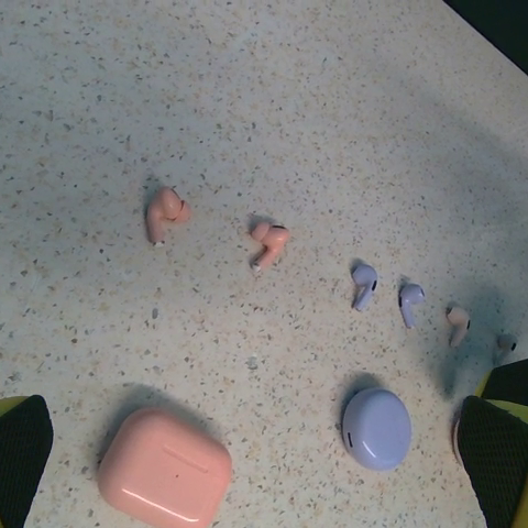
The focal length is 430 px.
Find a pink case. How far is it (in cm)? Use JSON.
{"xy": [165, 469], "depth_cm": 18.8}
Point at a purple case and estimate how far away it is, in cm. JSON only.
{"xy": [376, 426], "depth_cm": 25.8}
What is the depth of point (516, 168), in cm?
46.8
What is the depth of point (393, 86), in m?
0.377
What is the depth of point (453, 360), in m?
0.341
